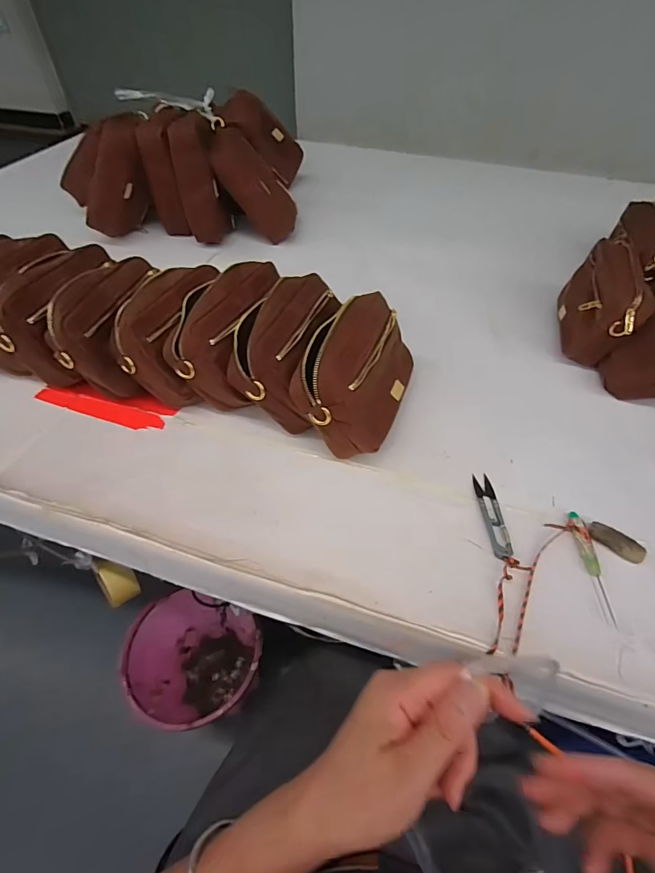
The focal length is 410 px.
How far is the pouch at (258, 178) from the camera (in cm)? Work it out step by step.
Edges: (215, 130), (292, 233)
Real span ≈ 24.8 cm
Span in the image = sqrt((292 - 215)^2 + (233 - 130)^2) = 129 px
Depth = focal length * real span / span in the image = 410 * 24.8 / 129 = 78.8 cm
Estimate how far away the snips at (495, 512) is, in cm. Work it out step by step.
Edges: (475, 476), (502, 561)
Real span ≈ 9.6 cm
Span in the image = sqrt((502 - 475)^2 + (561 - 476)^2) = 89 px
Depth = focal length * real span / span in the image = 410 * 9.6 / 89 = 44.2 cm
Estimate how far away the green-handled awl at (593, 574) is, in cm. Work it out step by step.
Edges: (571, 511), (617, 626)
Real span ≈ 12.1 cm
Span in the image = sqrt((617 - 571)^2 + (626 - 511)^2) = 124 px
Depth = focal length * real span / span in the image = 410 * 12.1 / 124 = 40.0 cm
